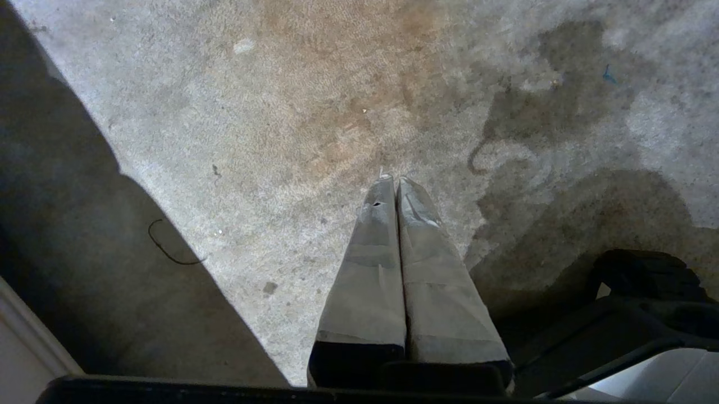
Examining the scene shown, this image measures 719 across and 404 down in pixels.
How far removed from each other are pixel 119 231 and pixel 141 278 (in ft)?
0.256

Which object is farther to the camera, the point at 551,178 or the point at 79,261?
the point at 79,261

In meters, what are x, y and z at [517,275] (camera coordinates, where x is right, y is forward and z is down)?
(0.225, 0.519, 0.095)

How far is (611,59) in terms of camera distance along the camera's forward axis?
442 millimetres

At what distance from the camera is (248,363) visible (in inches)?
22.83

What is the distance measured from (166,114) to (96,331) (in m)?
0.372

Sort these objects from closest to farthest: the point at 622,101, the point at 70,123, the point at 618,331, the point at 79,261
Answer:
the point at 618,331 → the point at 622,101 → the point at 70,123 → the point at 79,261

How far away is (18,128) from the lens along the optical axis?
504mm

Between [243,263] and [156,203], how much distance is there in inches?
5.89

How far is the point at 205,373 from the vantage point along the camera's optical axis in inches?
23.20

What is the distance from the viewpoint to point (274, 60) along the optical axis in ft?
1.521

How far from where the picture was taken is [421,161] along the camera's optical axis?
0.486 metres

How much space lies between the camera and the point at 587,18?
43.2cm

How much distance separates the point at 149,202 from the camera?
0.521 m

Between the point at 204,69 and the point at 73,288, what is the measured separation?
399mm

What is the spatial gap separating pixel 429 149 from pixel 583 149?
0.200m

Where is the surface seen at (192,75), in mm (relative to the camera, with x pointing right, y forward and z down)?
(-218, 474, -175)

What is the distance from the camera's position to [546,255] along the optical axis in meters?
0.510

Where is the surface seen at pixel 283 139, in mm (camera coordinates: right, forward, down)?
(-102, 488, -93)

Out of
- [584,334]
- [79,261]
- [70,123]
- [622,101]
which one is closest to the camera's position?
[584,334]

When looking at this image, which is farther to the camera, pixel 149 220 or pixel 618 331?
pixel 149 220

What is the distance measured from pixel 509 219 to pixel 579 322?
0.184 metres

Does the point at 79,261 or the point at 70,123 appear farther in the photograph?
the point at 79,261
